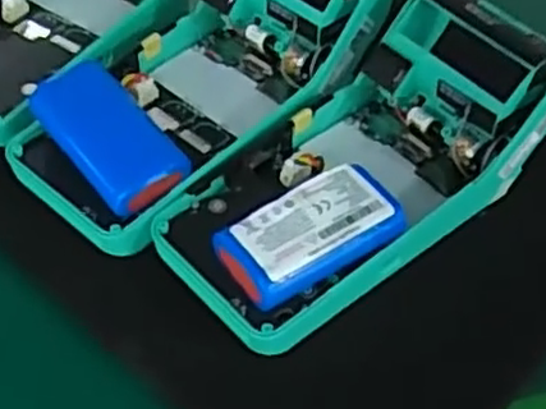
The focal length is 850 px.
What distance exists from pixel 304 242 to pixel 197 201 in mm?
55

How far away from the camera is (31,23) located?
40.8 cm

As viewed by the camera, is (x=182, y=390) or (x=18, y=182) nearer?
(x=182, y=390)

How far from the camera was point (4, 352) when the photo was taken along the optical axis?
1.064 ft

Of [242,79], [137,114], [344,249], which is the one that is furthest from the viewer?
[242,79]

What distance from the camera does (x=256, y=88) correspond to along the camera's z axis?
15.49 inches

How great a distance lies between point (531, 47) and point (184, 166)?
14.4 centimetres

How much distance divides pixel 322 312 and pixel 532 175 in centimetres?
12.6

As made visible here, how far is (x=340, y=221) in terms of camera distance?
315mm

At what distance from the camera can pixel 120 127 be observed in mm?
342

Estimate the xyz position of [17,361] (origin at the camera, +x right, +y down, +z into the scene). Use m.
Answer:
(-0.098, 0.060, 0.323)

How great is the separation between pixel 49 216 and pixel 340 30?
146mm

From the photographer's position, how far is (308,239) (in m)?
0.308

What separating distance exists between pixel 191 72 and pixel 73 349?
143 millimetres

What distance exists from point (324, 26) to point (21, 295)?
16.9cm

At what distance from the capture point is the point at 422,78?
1.169ft

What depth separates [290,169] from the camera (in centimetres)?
35.1

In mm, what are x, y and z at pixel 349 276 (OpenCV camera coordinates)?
(29, 27, 318)

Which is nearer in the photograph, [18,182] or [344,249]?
[344,249]

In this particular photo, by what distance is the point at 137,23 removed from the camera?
0.407 m

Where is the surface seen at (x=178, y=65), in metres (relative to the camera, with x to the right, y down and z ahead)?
(-0.044, -0.065, 0.399)

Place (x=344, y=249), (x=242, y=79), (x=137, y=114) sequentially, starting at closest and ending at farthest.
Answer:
(x=344, y=249) → (x=137, y=114) → (x=242, y=79)
